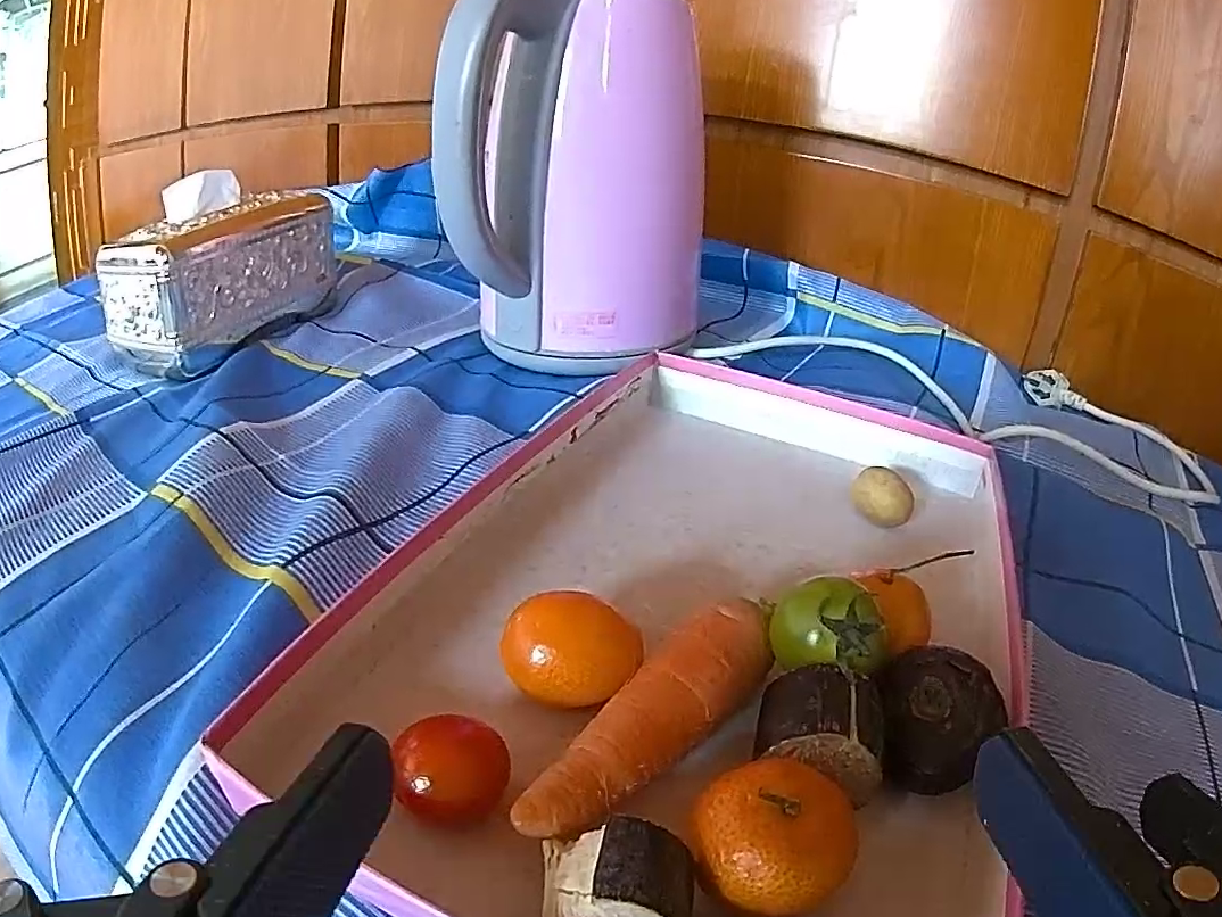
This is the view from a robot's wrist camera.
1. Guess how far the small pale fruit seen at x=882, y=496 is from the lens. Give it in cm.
The small pale fruit seen at x=882, y=496 sits about 30 centimeters away.
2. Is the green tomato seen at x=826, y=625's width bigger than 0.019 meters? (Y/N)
Y
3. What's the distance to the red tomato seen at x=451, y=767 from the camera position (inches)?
Somewhere near 6 inches.
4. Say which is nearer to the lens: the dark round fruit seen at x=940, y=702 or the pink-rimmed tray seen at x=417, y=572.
Should be the dark round fruit.
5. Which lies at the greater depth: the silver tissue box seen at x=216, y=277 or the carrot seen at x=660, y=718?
It would be the silver tissue box.
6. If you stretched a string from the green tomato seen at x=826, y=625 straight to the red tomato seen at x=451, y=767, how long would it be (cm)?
Looks like 10 centimeters.
